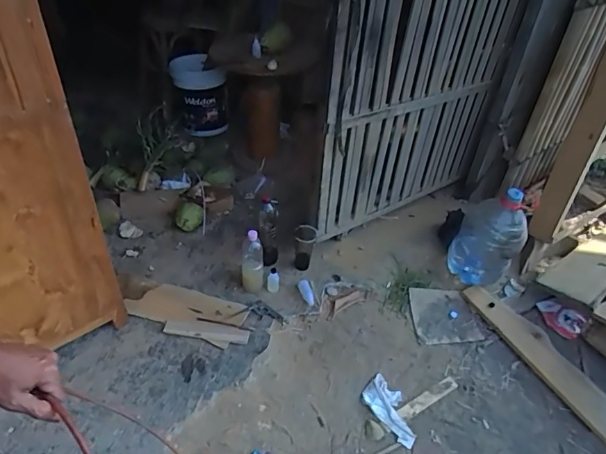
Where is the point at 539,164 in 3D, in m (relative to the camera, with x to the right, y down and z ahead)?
(0.998, -0.263, 1.941)

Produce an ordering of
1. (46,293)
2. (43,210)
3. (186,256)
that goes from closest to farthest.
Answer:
1. (43,210)
2. (46,293)
3. (186,256)

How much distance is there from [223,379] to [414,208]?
3.474 feet

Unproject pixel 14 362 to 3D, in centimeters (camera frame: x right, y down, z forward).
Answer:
(-36.0, 17.0, 57.0)

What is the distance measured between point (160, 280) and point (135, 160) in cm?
61.4

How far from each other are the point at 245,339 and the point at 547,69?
1.518 metres

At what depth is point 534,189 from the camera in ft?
6.814

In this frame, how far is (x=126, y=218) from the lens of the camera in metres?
1.837

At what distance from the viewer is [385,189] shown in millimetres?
1827

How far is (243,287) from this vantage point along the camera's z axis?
162.4 cm

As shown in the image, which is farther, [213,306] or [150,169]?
[150,169]

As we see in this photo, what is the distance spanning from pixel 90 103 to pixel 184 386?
4.399 feet

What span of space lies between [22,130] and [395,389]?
50.13 inches

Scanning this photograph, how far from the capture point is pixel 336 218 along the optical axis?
1.713 meters

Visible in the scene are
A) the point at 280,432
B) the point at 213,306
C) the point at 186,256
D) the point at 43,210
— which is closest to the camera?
the point at 43,210

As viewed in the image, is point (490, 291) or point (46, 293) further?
point (490, 291)

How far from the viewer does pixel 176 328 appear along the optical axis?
148.2 cm

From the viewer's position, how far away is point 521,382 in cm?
155.2

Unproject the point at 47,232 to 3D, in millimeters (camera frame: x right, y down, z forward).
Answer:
(-642, 13, 1145)

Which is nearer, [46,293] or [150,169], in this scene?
[46,293]

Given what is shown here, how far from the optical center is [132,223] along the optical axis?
1816 mm

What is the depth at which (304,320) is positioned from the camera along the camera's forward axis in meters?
1.587

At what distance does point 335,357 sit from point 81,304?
807 mm
